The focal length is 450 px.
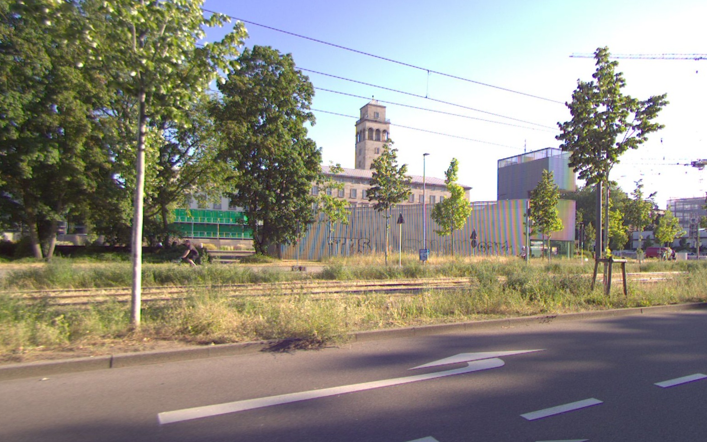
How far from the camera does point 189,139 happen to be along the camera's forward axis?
140ft

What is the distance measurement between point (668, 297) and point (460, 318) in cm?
681

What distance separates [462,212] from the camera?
39.7 m

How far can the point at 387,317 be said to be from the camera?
733 centimetres

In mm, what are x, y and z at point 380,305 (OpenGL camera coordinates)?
(582, -1705, -9396)

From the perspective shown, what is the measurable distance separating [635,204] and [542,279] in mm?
24722

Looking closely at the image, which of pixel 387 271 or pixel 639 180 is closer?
pixel 387 271

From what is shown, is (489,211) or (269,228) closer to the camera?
(269,228)

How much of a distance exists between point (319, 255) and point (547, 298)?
28452 millimetres

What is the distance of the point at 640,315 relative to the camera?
8434 mm

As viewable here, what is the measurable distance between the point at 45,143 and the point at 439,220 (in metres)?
29.0

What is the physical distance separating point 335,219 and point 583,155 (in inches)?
1305

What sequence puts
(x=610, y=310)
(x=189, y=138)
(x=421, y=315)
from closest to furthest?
(x=421, y=315) < (x=610, y=310) < (x=189, y=138)

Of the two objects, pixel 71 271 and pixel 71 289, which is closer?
pixel 71 289

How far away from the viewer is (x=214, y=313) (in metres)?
6.63

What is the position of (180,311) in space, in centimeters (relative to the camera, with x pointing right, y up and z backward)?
(-248, -125, -662)

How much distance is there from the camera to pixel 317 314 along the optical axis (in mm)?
6479

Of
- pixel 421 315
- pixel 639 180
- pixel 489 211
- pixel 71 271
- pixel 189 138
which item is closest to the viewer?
pixel 421 315

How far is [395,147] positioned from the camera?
68.3 ft

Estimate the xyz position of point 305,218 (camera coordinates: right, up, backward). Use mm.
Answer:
(-3835, 201, -37370)

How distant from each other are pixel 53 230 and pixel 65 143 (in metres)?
7.76

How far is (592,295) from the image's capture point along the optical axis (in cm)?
1011

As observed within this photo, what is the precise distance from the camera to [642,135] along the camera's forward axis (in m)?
10.6
